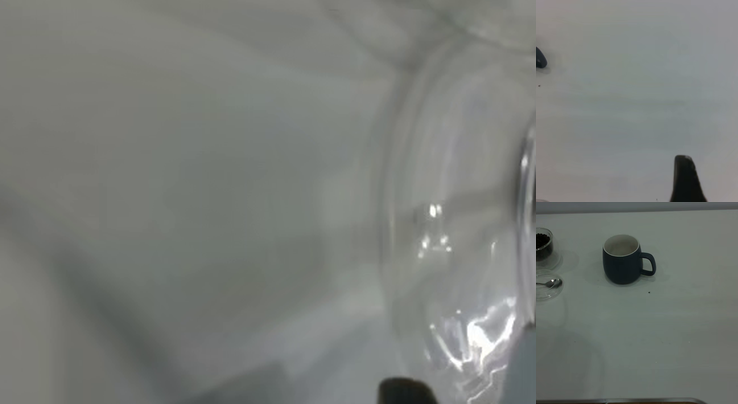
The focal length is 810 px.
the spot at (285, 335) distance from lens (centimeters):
14.3
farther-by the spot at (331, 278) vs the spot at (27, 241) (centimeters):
4.6
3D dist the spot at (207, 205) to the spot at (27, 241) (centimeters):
3.2
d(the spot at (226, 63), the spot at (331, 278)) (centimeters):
4.6
